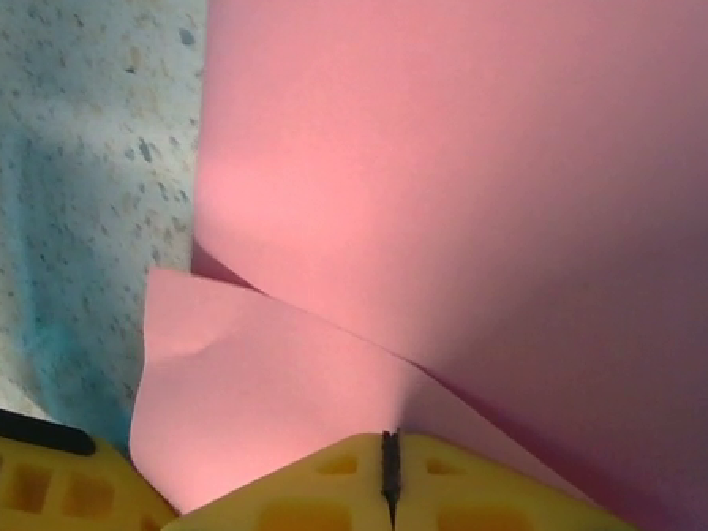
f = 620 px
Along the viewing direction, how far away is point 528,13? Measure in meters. 0.068
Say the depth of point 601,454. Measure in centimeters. 7.4
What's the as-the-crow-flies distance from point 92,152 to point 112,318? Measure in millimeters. 39
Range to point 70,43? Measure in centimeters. 13.6
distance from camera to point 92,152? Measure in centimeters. 14.0
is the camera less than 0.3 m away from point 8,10 Yes
